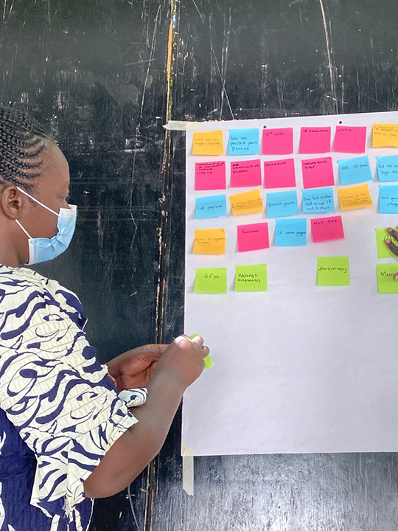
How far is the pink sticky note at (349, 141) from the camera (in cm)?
198.9
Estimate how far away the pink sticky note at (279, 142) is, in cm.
202.1
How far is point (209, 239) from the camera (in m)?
1.991
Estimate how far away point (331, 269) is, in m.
1.936
